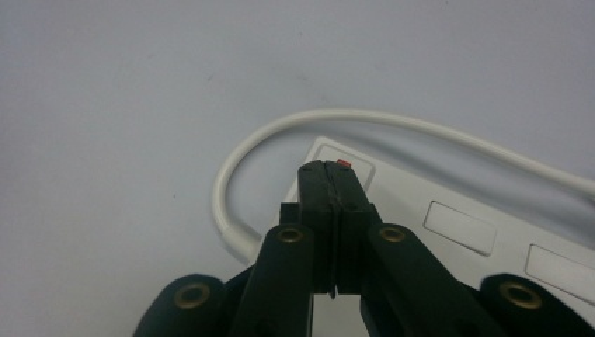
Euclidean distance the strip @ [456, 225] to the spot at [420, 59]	4.4 inches
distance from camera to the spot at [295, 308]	2.1 inches
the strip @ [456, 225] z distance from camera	5.2 inches
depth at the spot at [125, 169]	7.0 inches
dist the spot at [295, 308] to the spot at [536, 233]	5.0 inches
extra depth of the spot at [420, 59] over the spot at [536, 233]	2.5 inches
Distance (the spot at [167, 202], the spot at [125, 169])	1.4 inches
